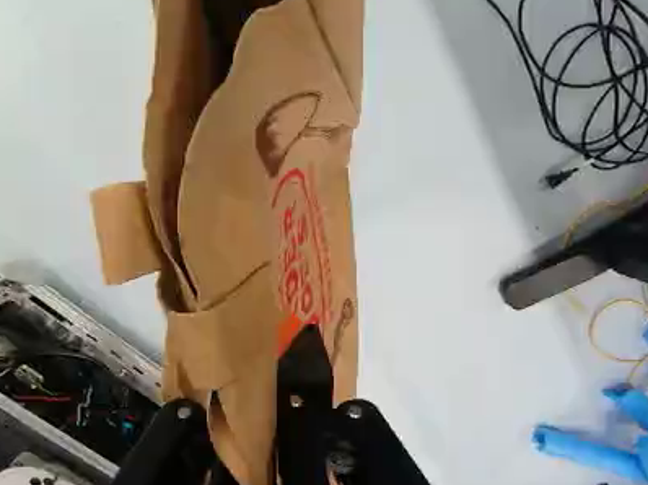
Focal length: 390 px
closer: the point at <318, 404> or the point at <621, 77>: The point at <318, 404>.
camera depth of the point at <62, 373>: 0.57 m.
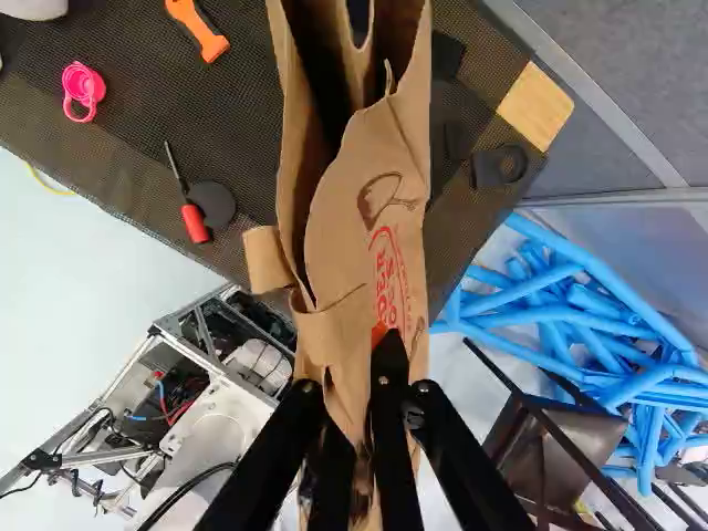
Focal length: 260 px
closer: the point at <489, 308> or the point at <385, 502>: The point at <385, 502>.
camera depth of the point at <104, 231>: 1.02 m.
